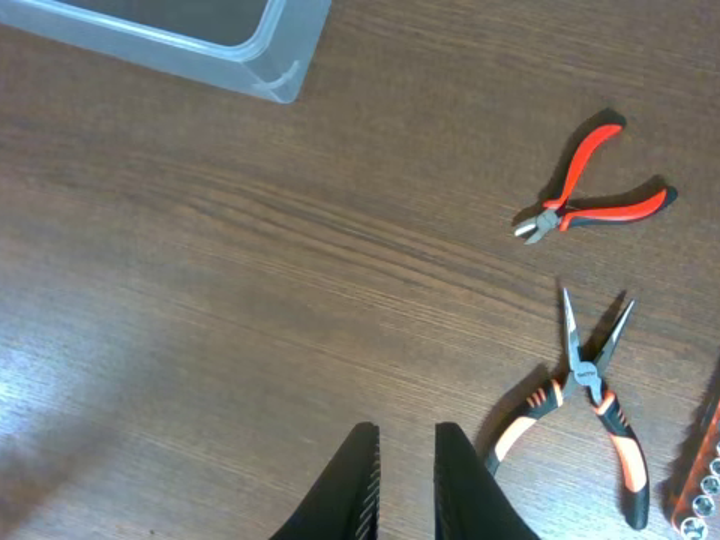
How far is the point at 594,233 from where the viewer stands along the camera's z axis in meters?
0.33

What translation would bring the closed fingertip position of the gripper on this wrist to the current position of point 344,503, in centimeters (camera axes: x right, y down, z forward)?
(-0.9, -0.4, -3.1)

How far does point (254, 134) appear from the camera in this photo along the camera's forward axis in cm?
37.7

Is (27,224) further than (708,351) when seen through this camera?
Yes

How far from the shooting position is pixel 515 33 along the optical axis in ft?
1.15

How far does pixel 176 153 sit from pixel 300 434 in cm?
23.3

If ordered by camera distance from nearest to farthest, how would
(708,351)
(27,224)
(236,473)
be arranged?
(708,351), (236,473), (27,224)

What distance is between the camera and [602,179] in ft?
1.10

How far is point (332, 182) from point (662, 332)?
0.26m

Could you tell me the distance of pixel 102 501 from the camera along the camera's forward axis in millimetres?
379

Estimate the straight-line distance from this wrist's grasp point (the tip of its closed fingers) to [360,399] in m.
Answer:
0.27

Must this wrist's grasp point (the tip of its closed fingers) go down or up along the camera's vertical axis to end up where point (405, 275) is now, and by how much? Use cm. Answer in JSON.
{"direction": "up", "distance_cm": 3.1}

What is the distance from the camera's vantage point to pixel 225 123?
0.38 m

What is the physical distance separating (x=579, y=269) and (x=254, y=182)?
247 mm

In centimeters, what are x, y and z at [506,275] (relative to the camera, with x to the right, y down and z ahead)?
(10.5, 0.4, 34.1)

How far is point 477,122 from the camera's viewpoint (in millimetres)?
351

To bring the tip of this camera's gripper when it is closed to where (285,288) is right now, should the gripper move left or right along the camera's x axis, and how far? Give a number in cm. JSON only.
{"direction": "left", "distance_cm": 6.2}

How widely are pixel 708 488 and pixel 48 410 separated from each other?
47.7 cm

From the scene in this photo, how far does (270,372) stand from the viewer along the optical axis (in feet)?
1.20

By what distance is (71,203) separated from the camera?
0.40 metres

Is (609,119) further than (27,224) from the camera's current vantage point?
No

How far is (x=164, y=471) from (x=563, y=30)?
44.1cm

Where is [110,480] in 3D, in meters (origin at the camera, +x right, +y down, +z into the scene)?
(-0.186, 0.158, 0.379)

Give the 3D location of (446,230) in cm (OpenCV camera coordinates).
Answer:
(6.3, -2.9, 35.0)

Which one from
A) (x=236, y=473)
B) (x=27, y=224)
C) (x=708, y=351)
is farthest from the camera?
(x=27, y=224)

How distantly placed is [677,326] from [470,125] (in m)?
0.20

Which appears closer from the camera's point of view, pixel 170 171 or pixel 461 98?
pixel 461 98
